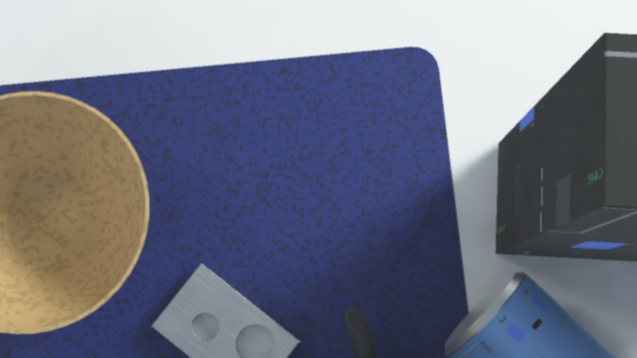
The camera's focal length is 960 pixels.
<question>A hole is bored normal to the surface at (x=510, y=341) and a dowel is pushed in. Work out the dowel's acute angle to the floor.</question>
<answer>80 degrees</answer>
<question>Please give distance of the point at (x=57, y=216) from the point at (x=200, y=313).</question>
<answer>11 cm</answer>
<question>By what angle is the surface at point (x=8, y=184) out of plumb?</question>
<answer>42 degrees</answer>
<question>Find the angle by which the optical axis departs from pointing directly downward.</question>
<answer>9 degrees</answer>
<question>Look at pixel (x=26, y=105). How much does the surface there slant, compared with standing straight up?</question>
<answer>22 degrees</answer>
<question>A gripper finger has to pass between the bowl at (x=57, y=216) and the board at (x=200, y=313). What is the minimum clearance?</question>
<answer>4 cm</answer>
